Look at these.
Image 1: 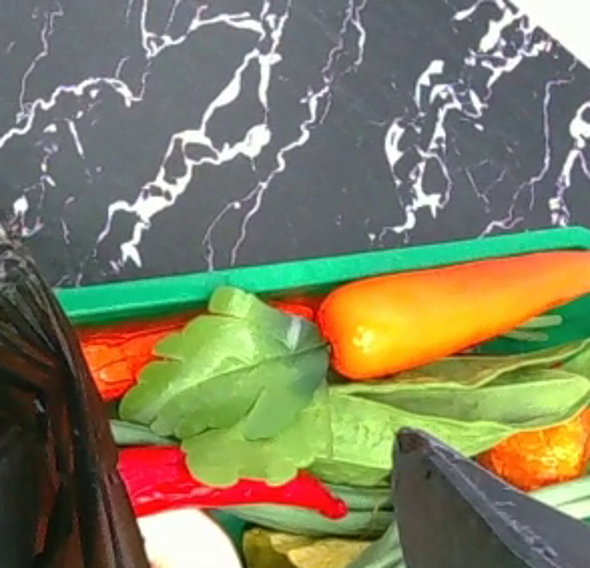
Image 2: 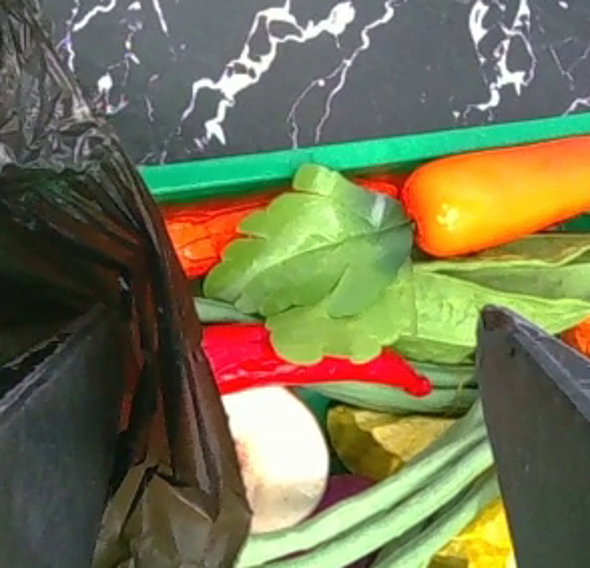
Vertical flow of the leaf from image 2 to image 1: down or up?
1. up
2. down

2.

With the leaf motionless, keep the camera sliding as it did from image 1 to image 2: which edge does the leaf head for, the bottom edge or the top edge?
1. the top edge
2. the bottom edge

1.

